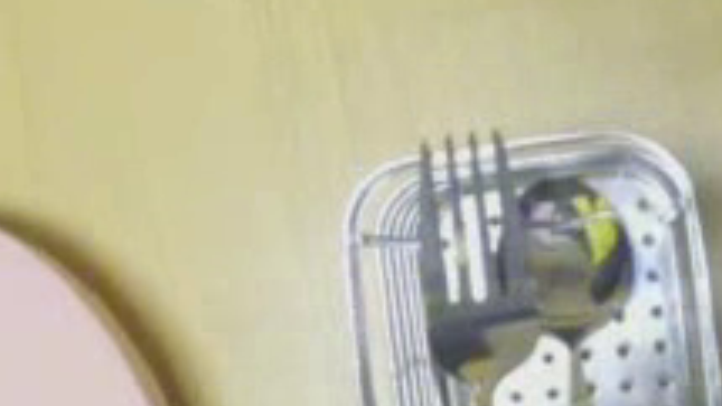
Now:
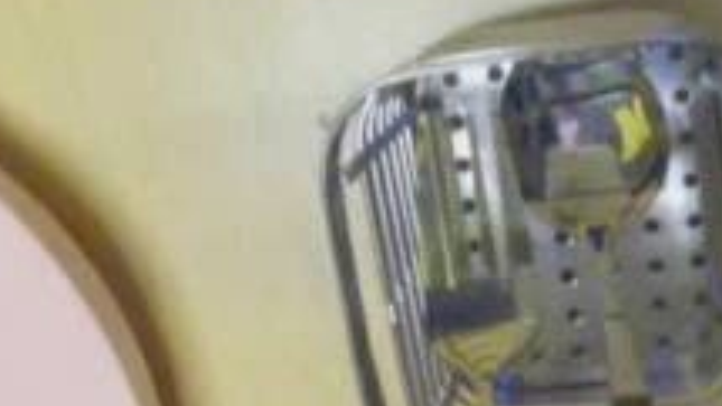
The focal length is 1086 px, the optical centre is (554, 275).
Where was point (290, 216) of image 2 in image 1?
[323, 344]
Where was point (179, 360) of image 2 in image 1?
out of view
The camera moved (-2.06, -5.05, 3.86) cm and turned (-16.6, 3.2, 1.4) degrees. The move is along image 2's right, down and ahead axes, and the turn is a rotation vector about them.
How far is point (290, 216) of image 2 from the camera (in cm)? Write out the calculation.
Same point in image 1: (323, 344)
Lens distortion: too large to triangulate
Depth by eye ~ 27.4 cm
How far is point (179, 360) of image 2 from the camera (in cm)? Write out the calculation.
Same point in image 1: out of view, so can't triangulate
Depth by eye ~ 28.4 cm
